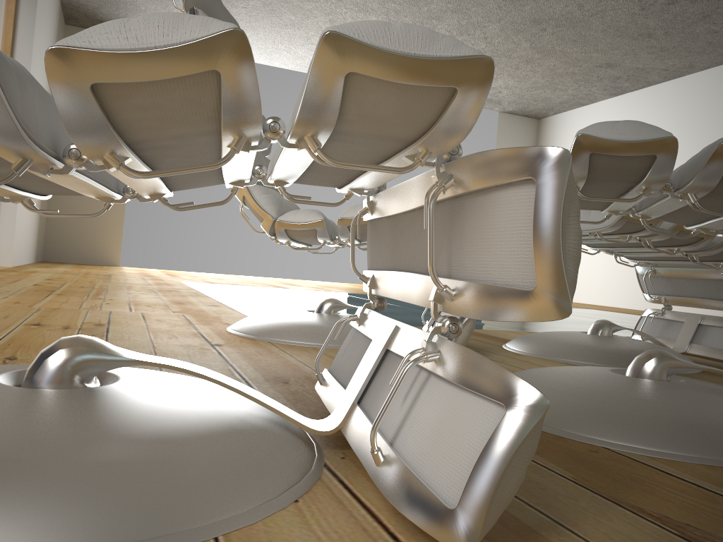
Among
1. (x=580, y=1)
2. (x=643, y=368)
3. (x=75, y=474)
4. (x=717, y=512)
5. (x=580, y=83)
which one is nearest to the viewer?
(x=75, y=474)

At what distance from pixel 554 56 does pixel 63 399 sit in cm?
640

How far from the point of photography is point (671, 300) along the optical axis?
2045mm

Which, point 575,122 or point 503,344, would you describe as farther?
point 575,122

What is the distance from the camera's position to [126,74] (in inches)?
15.3

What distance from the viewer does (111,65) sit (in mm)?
383

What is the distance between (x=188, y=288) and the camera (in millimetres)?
3577

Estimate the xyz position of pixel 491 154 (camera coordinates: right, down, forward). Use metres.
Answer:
(0.10, -0.08, 0.48)

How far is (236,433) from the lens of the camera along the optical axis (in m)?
0.57

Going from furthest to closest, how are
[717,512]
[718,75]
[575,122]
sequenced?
[575,122]
[718,75]
[717,512]

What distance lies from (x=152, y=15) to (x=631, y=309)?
7.06 meters

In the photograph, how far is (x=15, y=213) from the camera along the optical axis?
445cm

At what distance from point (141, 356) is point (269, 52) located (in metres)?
6.60

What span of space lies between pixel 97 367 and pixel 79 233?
6490 millimetres

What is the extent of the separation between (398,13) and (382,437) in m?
5.42

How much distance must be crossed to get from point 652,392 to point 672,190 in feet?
0.96

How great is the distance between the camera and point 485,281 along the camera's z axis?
495 millimetres

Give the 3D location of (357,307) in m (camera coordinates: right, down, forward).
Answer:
(-0.01, 0.16, 1.78)

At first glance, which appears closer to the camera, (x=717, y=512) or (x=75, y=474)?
(x=75, y=474)

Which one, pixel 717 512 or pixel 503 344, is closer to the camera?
pixel 717 512

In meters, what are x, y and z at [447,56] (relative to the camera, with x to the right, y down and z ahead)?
(0.06, -0.13, 0.42)

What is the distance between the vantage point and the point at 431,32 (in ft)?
1.44

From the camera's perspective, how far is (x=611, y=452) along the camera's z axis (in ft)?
2.55
